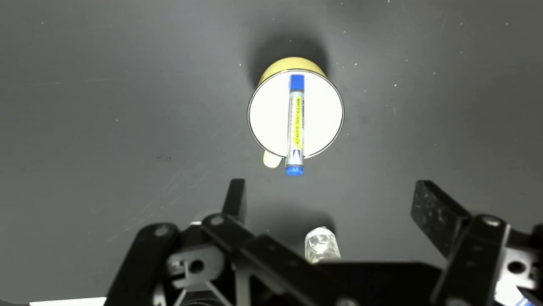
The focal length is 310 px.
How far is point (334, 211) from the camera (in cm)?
47.4
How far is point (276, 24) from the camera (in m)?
0.349
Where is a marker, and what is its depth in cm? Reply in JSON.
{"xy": [296, 123], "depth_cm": 28.9}
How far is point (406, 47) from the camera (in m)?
0.358
